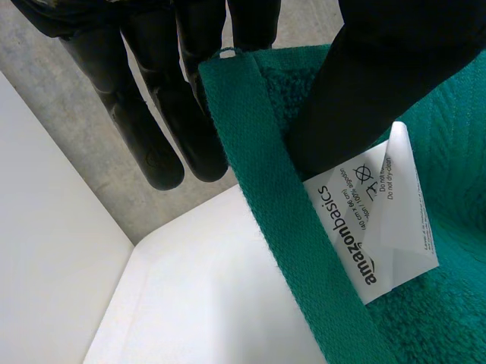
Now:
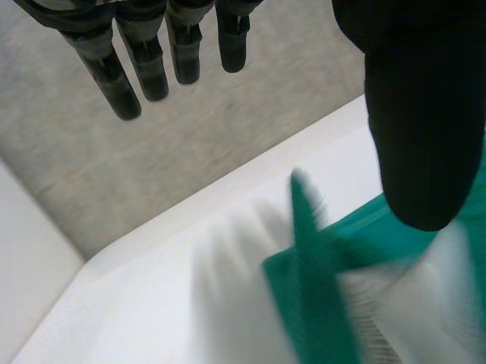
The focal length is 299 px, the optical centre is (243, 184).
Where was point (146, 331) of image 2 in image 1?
[210, 298]
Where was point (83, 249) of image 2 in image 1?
[130, 235]
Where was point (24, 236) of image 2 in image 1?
[93, 225]
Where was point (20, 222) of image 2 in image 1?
[89, 213]
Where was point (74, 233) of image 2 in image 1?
[124, 222]
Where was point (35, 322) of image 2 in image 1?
[110, 290]
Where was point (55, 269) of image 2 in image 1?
[115, 251]
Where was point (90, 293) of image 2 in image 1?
[151, 271]
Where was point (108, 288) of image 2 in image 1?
[166, 268]
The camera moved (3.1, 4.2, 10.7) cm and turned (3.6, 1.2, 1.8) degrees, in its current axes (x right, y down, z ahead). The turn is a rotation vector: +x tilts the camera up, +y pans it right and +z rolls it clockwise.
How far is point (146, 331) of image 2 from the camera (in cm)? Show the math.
Same point in image 1: (210, 298)
Lens distortion: small
Corrected for the turn = (210, 298) rotated by (-3.6, -1.2, -1.8) degrees = (207, 322)
Parallax in x = 207 - 146 = 61 px
Pixels from centre = 207 - 243 = -36 px
Depth = (focal length * move right - pixels from centre * move ahead) / parallax = (299 * 3.1 - (-36) * 10.7) / 61 = (926.9 - (-385.2)) / 61 = 1312.1 / 61 = 21.5 cm
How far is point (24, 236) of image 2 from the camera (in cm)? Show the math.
Same point in image 1: (93, 225)
Lens distortion: small
Corrected for the turn = (93, 225) rotated by (-3.6, -1.2, -1.8) degrees = (85, 250)
Parallax in x = 85 - 24 = 61 px
Pixels from centre = 85 - 243 = -158 px
Depth = (focal length * move right - pixels from centre * move ahead) / parallax = (299 * 3.1 - (-158) * 10.7) / 61 = (926.9 - (-1690.6)) / 61 = 2617.5 / 61 = 42.9 cm
